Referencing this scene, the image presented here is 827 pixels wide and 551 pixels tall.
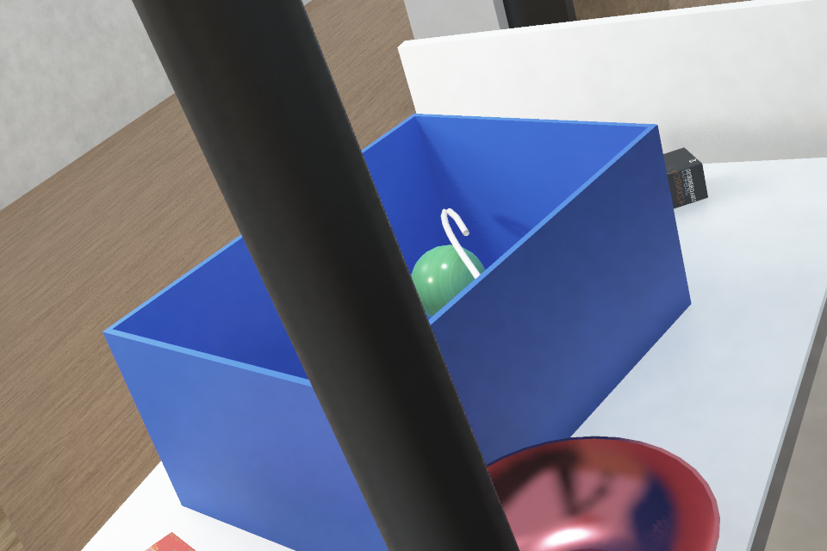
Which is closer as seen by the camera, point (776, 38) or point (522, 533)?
point (522, 533)

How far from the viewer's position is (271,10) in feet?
1.387

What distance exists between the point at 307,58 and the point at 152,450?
7.871 ft

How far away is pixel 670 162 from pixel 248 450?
56.0cm

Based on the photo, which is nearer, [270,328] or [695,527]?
[695,527]

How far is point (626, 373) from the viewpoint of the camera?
976 mm

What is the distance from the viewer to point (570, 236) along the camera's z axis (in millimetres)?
893

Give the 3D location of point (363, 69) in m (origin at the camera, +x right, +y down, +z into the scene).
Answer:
(-0.194, -0.808, 4.751)

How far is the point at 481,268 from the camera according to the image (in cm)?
104.0

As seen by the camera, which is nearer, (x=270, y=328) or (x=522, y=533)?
(x=522, y=533)

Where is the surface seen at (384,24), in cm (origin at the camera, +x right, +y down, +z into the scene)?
(-12.4, -108.1, 522.2)

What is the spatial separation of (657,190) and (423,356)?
0.528 meters

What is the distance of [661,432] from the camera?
901 mm

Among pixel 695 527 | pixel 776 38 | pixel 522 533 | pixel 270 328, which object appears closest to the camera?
pixel 695 527

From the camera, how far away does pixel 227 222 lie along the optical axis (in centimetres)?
376.6

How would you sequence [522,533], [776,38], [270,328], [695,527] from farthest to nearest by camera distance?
[776,38], [270,328], [522,533], [695,527]

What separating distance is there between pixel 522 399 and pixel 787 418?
193 millimetres

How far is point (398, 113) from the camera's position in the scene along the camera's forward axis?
4212 millimetres

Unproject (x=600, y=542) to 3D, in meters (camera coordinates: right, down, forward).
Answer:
(0.125, 0.178, 0.809)

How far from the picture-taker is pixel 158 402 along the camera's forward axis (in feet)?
2.984

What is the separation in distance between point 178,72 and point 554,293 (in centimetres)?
49.9

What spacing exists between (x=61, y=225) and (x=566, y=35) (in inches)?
122.97

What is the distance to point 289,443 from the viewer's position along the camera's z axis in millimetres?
816
